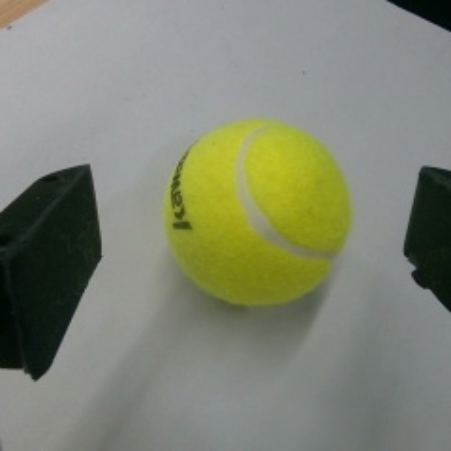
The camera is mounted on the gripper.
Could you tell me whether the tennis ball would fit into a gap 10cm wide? Yes.
